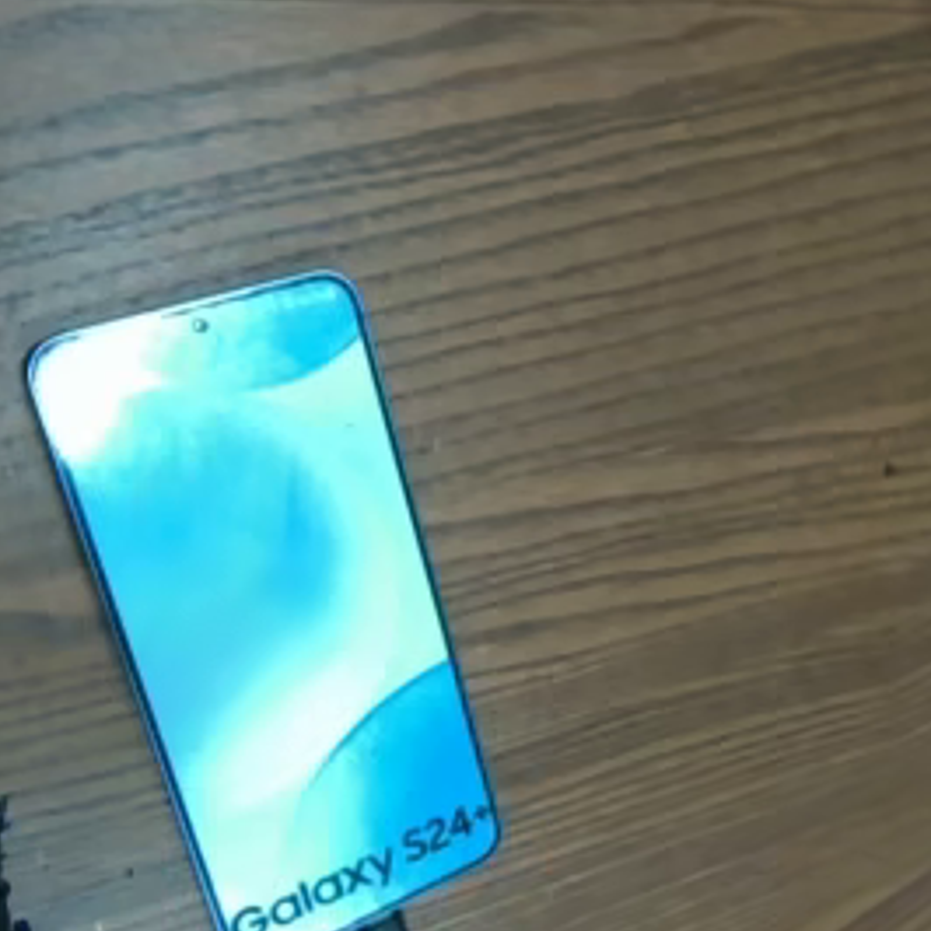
how long is the phone
I need it in mm. Number only.
156
Looking at the picture, what's the actual width of the phone, in mm? Number only.
73
Compute the depth of the phone in camera coordinates. I need it in mm. Number only.
257
